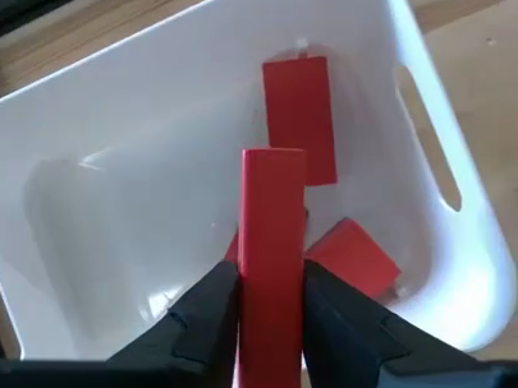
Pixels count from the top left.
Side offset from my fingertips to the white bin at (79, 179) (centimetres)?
Left: 9.6 centimetres
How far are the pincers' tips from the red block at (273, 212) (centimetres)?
~2.4 centimetres
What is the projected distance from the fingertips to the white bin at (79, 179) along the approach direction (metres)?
~0.124 metres
